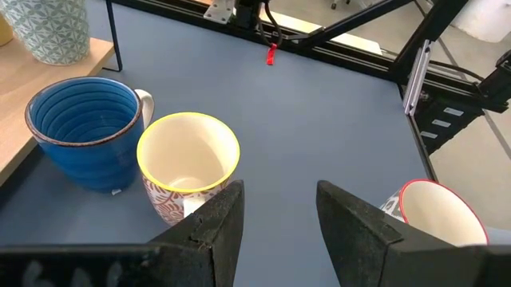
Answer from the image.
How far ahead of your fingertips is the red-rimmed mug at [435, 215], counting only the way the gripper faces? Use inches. 4.9 inches
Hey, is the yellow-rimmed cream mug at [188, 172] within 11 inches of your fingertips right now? yes
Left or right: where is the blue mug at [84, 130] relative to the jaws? left
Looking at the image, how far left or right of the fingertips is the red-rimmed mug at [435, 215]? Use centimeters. right 17.0 centimeters
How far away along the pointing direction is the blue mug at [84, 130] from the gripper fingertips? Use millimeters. 159 millimeters
